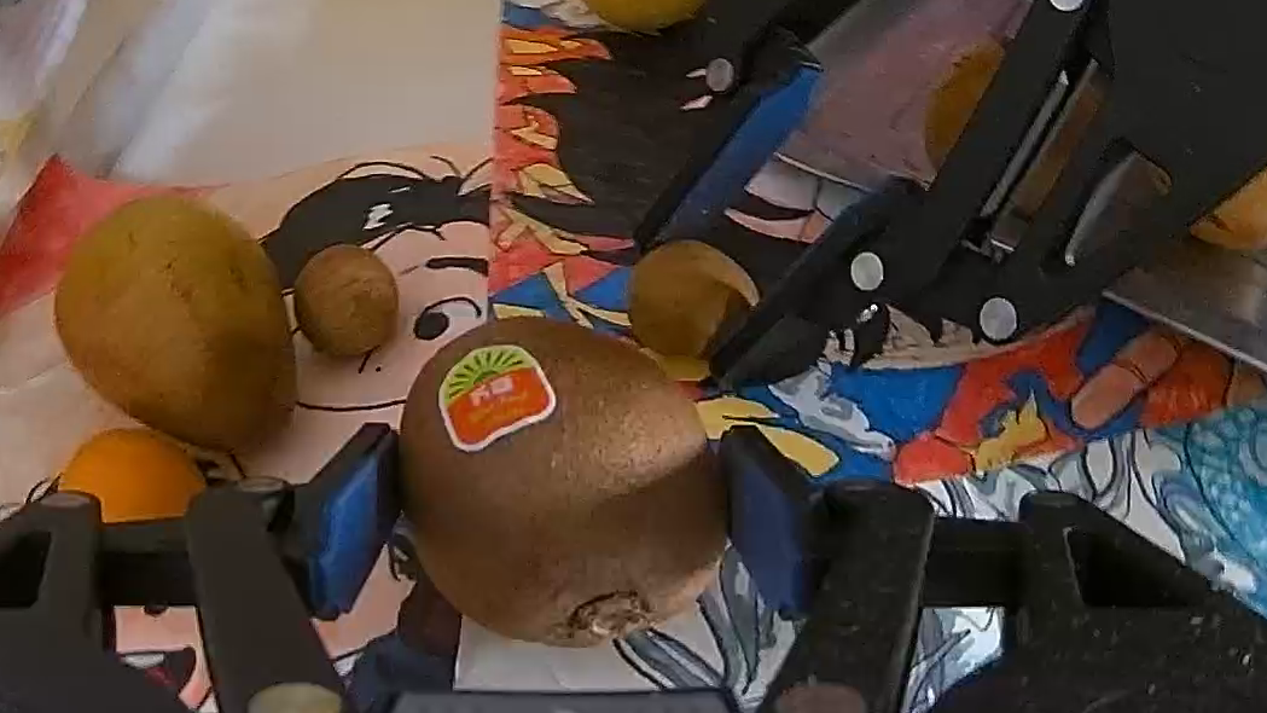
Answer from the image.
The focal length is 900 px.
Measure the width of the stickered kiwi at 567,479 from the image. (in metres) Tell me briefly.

To grasp the stickered kiwi at 567,479, the gripper must open about 0.050 m.

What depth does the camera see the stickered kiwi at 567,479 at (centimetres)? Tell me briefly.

The depth of the stickered kiwi at 567,479 is 13.1 cm.

